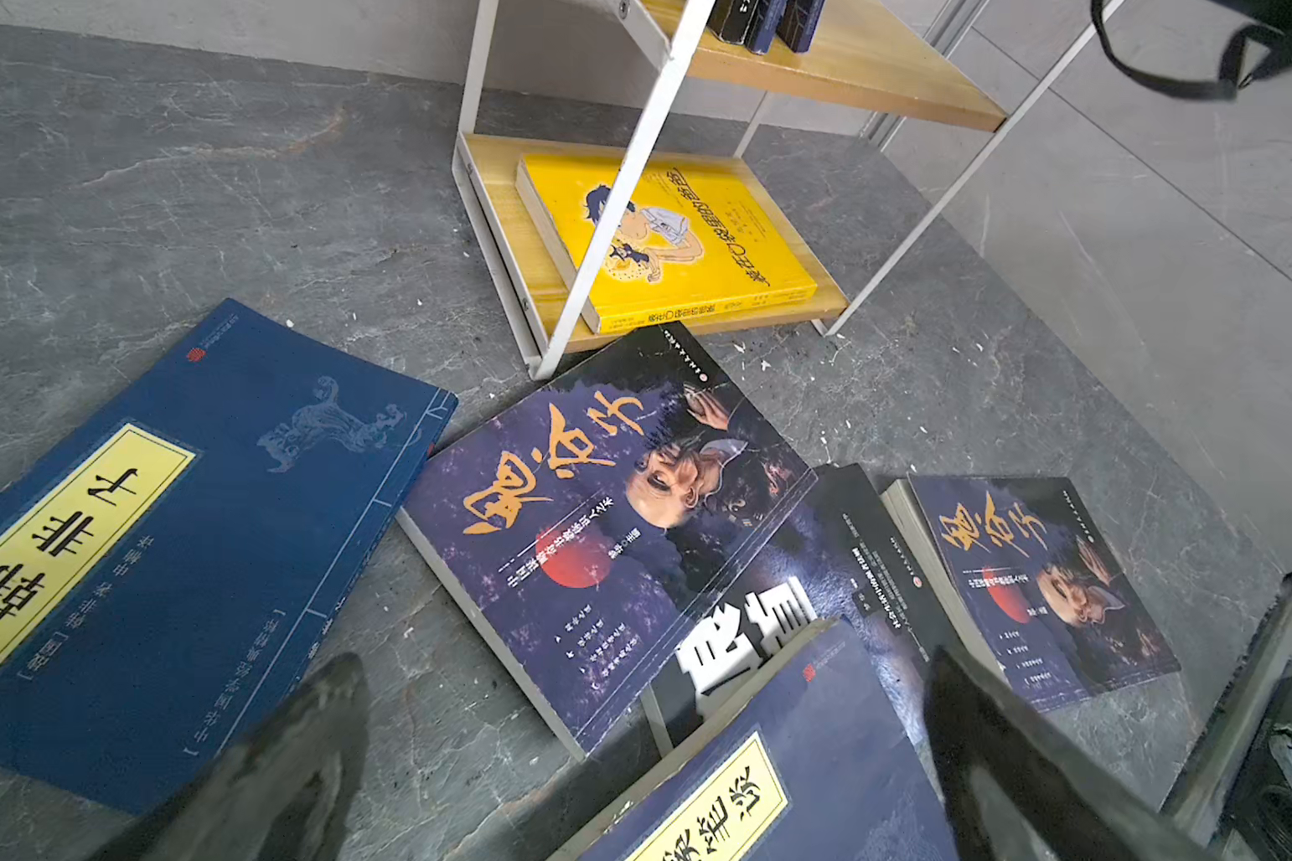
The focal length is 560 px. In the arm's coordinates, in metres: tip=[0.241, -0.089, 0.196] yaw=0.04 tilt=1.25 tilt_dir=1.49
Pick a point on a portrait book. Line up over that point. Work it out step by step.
Portrait book: at (604, 536)
Going straight down, the gripper lands at: (489, 834)
Offset right in the picture ≈ 0.032 m
Offset up in the picture ≈ 0.111 m
Picture right, in the arm's axes = (cos(yaw), sin(yaw)) = (cos(0.04), sin(0.04)) = (0.999, 0.040)
Picture up, in the arm's axes = (-sin(yaw), cos(yaw)) = (-0.040, 0.999)
Move = offset right × picture right + offset up × picture up = 0.032 × (0.999, 0.040) + 0.111 × (-0.040, 0.999) = (0.028, 0.112) m
Goal = tip + move = (0.241, -0.089) + (0.028, 0.112) = (0.269, 0.023) m
Distance to move = √(0.028² + 0.112²) = 0.115 m
Already lined up (within 0.02 m)? 0.115 ≥ 0.02, so no
